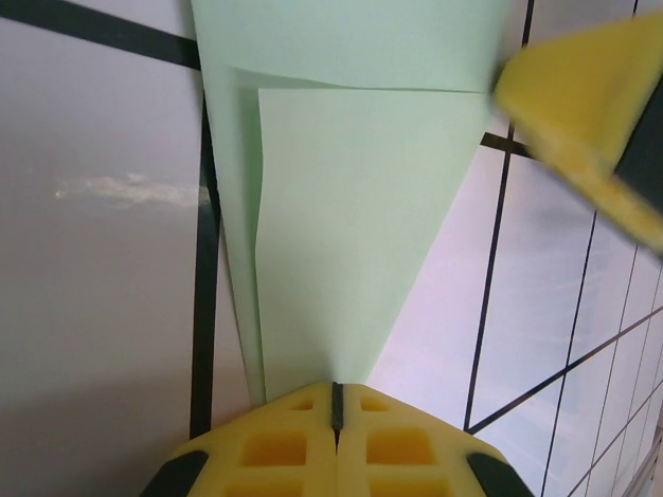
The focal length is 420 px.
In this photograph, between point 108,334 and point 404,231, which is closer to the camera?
point 108,334

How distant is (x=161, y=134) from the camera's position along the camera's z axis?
6.1 centimetres

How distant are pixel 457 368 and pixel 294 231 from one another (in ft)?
0.274

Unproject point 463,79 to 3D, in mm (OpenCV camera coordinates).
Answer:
(34, -44, 109)

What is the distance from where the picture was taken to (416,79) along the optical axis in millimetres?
97

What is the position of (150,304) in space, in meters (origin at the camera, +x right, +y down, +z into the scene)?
(-0.028, 0.009, 0.065)

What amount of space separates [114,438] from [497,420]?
147 millimetres

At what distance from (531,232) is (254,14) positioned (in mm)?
126

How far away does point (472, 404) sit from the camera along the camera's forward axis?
0.148m

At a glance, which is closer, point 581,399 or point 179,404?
point 179,404

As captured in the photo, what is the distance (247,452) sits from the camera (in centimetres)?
6.8

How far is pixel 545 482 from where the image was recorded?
0.750 feet

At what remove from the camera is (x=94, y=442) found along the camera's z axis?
0.062 m

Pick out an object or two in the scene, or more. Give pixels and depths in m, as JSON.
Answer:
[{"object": "paper", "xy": [354, 240], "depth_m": 0.092}]

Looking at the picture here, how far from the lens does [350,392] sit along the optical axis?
8.4cm

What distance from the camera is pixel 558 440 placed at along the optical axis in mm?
230

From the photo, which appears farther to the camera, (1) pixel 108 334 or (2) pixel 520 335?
(2) pixel 520 335

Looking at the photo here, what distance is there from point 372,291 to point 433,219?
2.8 centimetres
